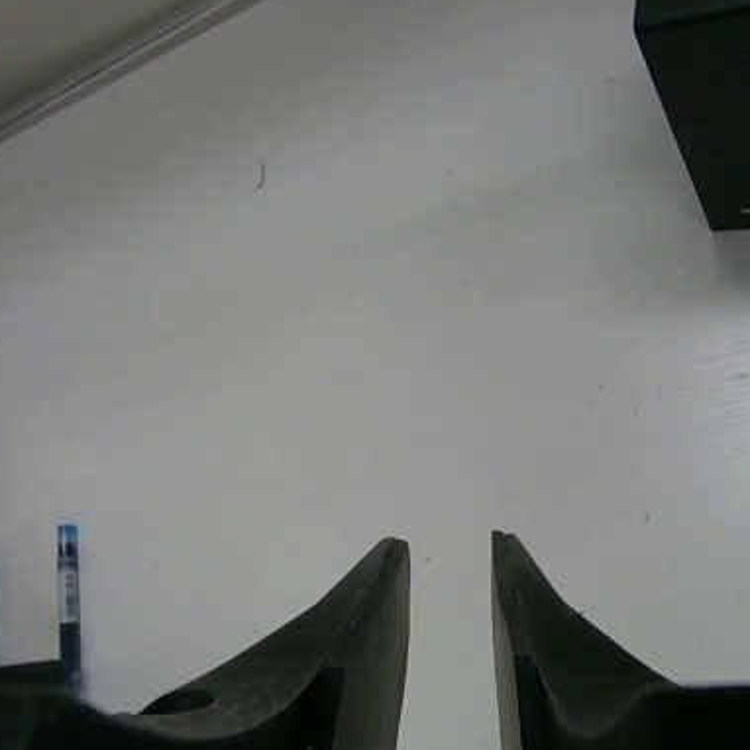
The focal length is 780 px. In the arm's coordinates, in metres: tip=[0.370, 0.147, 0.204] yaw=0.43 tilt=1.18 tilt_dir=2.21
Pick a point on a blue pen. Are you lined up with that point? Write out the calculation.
Blue pen: at (69, 560)
Where the gripper would land if it went straight down: (668, 604)
Error right in the image ≈ -0.347 m
Error up in the image ≈ 0.037 m
Image right, in the arm's axes = (cos(yaw), sin(yaw)) = (cos(0.43), sin(0.43)) = (0.909, 0.417)
Image up, in the arm's axes = (-sin(yaw), cos(yaw)) = (-0.417, 0.909)
Move = error right × image right + error up × image up = -0.347 × (0.909, 0.417) + 0.037 × (-0.417, 0.909) = (-0.331, -0.111) m
Target = tip + move = (0.370, 0.147) + (-0.331, -0.111) = (0.039, 0.036) m
Distance to move = √((-0.331)² + (-0.111)²) = 0.349 m
Lined up (within 0.02 m)? 0.349 ≥ 0.02, so no
